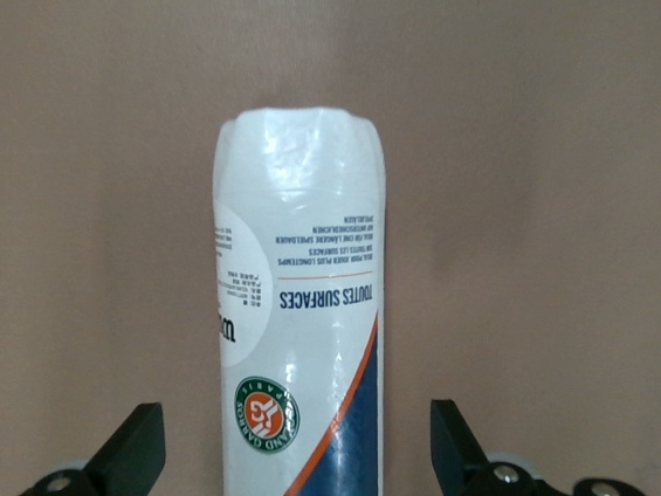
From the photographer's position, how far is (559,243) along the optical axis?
0.802ft

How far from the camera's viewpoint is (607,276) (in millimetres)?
246

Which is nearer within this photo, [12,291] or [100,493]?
[100,493]

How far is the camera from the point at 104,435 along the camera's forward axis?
253mm

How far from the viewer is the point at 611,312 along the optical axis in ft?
0.812

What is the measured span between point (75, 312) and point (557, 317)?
0.871 feet

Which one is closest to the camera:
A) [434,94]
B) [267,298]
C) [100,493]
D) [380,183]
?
[100,493]

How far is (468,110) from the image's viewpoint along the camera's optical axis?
239 mm

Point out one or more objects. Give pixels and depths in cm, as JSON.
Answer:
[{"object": "can", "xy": [301, 348], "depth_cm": 16.9}]

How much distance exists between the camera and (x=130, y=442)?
124 mm

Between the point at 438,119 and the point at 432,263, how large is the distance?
0.252 feet

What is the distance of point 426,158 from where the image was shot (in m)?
0.241

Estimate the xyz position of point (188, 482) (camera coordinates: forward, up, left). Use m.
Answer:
(0.257, -0.134, 0.081)

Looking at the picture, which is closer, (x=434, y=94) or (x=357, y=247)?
(x=357, y=247)

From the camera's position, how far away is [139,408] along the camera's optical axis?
141 mm

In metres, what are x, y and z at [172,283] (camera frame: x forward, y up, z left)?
(0.246, -0.019, 0.086)

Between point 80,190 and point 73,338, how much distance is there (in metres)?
0.083

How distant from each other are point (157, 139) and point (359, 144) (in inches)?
4.79
